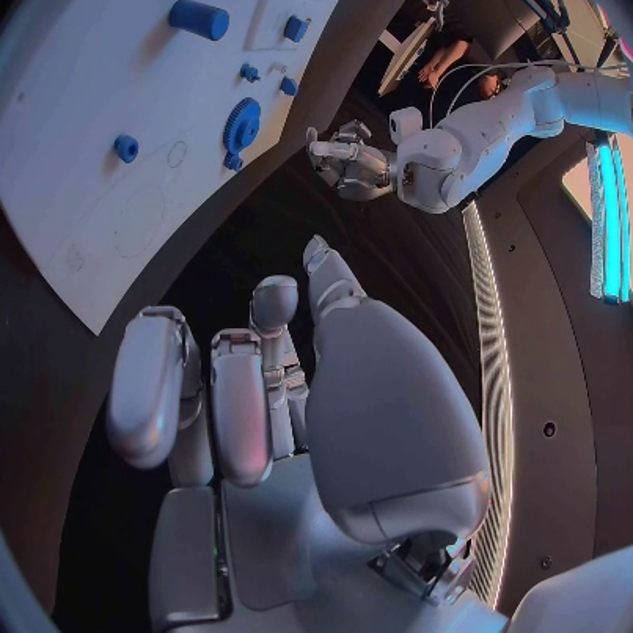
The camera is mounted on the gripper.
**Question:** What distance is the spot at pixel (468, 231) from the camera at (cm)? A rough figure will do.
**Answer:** 221 centimetres

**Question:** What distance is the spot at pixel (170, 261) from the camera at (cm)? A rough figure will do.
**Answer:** 26 centimetres

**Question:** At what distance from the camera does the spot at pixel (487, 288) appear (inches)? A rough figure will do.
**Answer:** 63 inches

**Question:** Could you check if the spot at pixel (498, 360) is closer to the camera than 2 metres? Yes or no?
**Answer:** Yes

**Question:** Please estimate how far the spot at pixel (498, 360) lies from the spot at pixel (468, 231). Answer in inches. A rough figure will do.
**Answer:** 65 inches

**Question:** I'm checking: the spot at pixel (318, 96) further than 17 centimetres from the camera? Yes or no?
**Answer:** Yes

